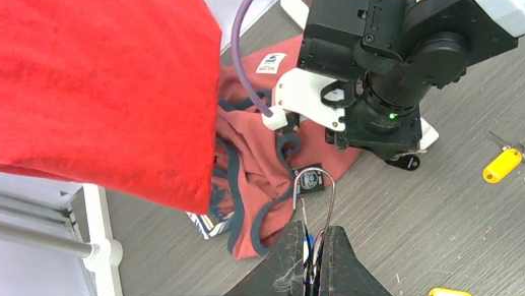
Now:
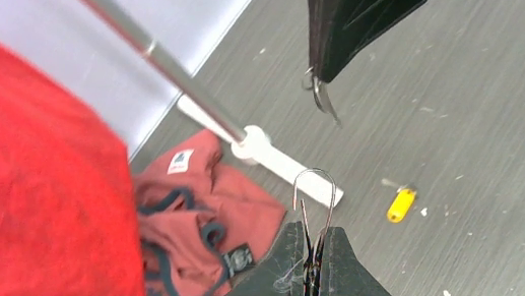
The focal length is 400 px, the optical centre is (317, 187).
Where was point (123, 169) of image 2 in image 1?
[213, 55]
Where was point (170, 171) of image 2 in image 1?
[258, 70]
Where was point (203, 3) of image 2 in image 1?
out of view
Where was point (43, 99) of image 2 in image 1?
out of view
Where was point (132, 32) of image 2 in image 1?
out of view
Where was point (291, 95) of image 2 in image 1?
hidden
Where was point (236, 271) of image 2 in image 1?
[303, 189]
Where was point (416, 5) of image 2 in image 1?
moved
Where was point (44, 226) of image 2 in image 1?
[127, 91]
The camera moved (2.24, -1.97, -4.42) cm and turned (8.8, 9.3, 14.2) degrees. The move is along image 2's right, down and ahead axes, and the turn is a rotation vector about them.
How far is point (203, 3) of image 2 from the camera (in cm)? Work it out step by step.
Match in image 1: out of view, so can't triangulate
Depth ≈ 73.8 cm
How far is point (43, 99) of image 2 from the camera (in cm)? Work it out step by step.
Match in image 1: out of view, so can't triangulate
Depth ≈ 45.7 cm
